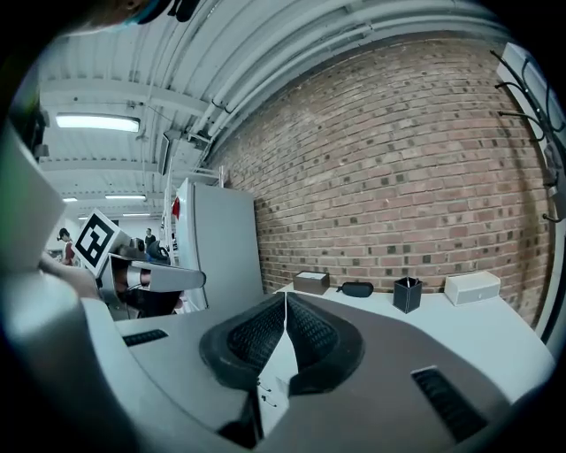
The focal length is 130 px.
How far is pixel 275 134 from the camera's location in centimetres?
102.1

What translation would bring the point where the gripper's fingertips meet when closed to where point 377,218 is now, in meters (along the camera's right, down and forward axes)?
(0.478, -0.098, 0.509)

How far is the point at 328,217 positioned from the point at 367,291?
46.0 cm

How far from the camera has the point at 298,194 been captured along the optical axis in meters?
0.912

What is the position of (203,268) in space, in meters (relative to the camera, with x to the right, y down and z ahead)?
(-0.512, 0.260, 0.735)

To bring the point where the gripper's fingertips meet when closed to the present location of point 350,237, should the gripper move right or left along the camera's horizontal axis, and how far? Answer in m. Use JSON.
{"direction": "right", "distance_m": 0.368}

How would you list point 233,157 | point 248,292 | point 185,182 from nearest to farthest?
point 185,182
point 248,292
point 233,157

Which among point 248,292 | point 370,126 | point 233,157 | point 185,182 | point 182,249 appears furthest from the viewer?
point 233,157

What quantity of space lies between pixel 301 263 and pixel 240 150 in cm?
133.8

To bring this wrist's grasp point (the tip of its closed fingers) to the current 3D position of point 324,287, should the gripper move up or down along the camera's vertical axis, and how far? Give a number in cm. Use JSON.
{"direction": "down", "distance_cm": 29.6}

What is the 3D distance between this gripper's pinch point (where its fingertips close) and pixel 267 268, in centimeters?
108.8

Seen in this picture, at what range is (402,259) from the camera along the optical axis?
1.753 feet

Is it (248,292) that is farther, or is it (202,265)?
(248,292)

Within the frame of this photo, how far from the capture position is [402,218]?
535mm

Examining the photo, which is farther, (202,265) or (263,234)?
(263,234)

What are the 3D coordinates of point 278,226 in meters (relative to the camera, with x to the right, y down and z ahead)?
(-0.063, -0.005, 1.041)

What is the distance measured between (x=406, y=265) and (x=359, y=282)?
10.14 inches

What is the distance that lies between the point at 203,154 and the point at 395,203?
239.4 centimetres

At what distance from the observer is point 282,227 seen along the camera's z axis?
1013mm

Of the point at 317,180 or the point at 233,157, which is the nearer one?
the point at 317,180

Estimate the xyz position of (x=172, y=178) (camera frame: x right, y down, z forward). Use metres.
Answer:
(-1.248, -0.534, 1.166)

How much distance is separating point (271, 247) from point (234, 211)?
408mm

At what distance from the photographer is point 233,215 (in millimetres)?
946

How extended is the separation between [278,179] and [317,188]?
354 millimetres

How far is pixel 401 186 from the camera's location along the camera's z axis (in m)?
0.527

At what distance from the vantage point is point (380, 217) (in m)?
0.604

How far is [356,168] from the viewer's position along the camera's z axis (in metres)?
0.662
